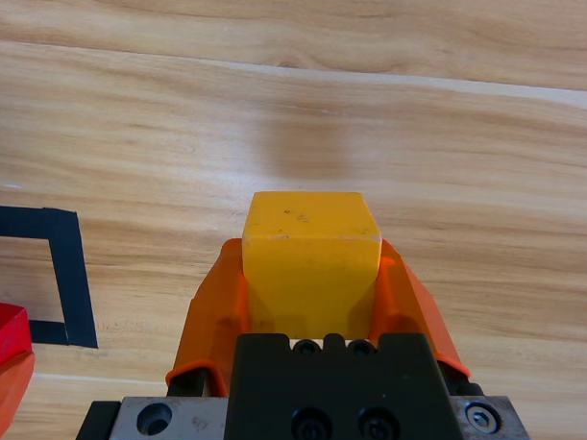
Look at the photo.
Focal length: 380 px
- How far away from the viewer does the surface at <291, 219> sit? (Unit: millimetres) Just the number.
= 122
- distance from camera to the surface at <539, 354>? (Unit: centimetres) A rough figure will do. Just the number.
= 26
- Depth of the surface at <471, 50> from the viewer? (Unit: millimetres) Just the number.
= 184
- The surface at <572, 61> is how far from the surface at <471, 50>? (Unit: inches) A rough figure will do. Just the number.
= 2
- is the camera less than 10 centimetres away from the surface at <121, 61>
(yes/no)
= no
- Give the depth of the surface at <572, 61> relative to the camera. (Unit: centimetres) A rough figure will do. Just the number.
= 19
